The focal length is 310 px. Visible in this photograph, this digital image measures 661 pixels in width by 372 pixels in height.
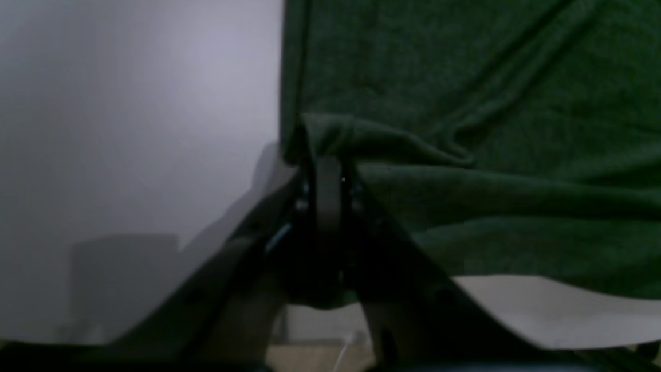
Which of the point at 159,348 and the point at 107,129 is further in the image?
the point at 107,129

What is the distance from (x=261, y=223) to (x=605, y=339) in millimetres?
219

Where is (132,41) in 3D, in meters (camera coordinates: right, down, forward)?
(-0.092, -0.067, 0.143)

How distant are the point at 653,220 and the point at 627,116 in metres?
0.058

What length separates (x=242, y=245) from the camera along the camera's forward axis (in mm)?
76

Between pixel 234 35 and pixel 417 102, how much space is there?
0.303 ft

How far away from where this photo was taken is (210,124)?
0.487 ft

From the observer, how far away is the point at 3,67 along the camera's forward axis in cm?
13.8

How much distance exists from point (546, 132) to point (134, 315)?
22.7cm

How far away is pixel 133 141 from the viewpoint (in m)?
0.145

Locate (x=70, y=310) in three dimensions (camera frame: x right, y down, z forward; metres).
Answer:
(-0.129, 0.062, 0.148)

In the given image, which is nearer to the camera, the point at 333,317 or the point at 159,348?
the point at 159,348

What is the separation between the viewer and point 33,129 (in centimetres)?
14.1

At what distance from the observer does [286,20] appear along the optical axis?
0.148m

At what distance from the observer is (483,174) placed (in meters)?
0.153

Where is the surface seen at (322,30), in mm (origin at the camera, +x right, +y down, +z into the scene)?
(-4, -74, 151)

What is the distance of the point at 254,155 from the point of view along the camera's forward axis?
0.497ft

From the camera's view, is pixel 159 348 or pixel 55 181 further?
pixel 55 181

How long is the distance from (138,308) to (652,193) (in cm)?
27.2

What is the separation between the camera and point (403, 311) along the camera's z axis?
67 mm

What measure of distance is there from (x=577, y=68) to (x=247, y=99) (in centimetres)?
17.4
